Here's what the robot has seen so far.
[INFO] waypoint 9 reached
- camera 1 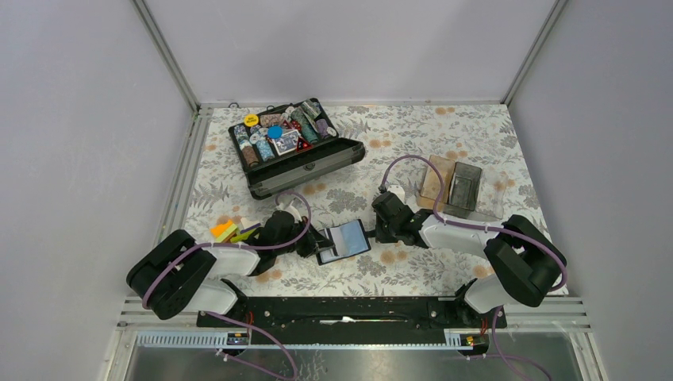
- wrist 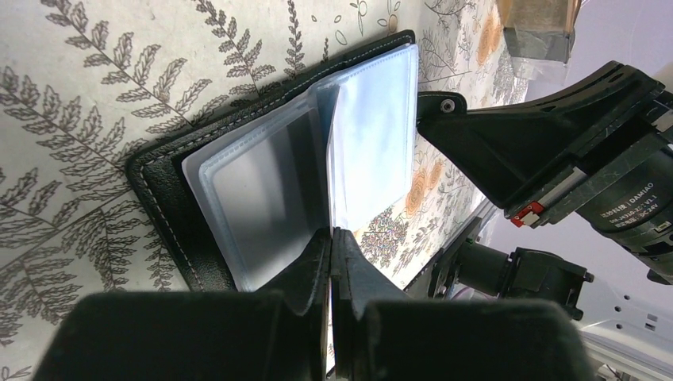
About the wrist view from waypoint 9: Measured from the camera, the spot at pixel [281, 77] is 12.9 centimetres away.
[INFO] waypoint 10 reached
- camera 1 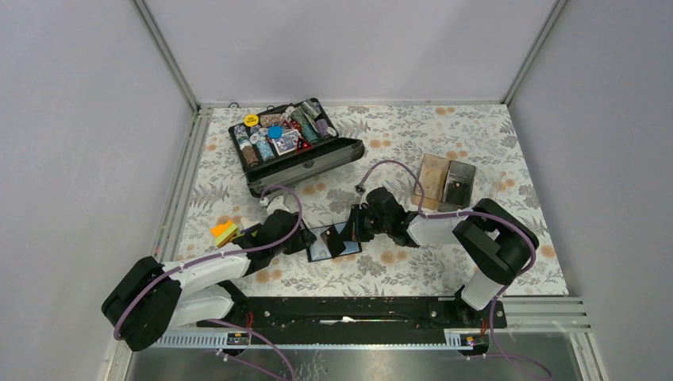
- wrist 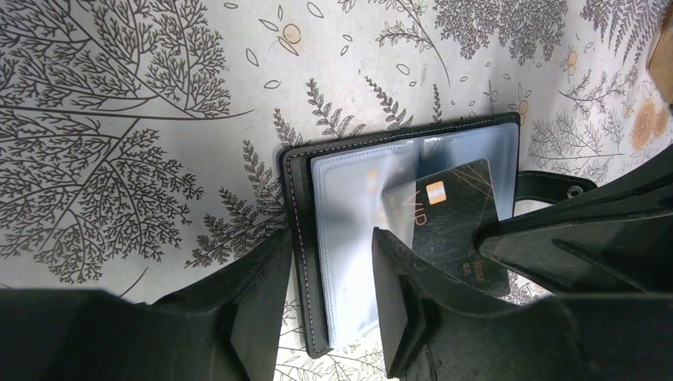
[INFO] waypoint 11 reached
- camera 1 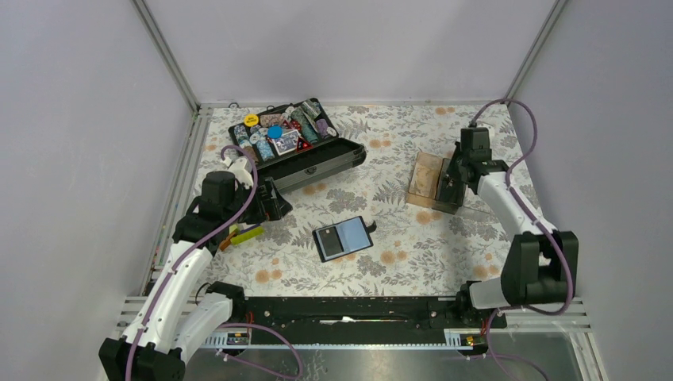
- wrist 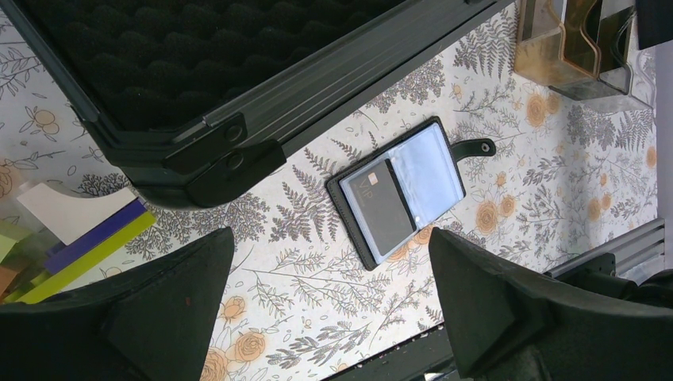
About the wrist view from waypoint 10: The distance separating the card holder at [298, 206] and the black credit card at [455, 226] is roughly 8.5 centimetres.
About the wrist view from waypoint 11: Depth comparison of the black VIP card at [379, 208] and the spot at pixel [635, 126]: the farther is the spot at pixel [635, 126].
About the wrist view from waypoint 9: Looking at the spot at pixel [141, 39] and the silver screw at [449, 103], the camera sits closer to the spot at pixel [141, 39].
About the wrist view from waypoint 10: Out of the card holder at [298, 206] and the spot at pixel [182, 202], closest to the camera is the spot at pixel [182, 202].
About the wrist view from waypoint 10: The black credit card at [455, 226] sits 17.7 centimetres from the camera.
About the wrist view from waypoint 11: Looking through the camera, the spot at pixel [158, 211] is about 25.8 centimetres away.
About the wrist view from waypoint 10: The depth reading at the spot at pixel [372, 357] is 19.8 centimetres.
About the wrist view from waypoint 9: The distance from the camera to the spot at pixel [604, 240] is 65.0 centimetres.
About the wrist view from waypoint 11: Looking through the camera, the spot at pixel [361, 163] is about 33.4 centimetres away.
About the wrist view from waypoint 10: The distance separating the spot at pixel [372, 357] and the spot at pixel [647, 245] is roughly 14.7 centimetres.
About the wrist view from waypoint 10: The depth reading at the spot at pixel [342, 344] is 17.4 centimetres.
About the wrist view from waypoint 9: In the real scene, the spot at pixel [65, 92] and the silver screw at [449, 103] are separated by 20.8 centimetres, point to point.
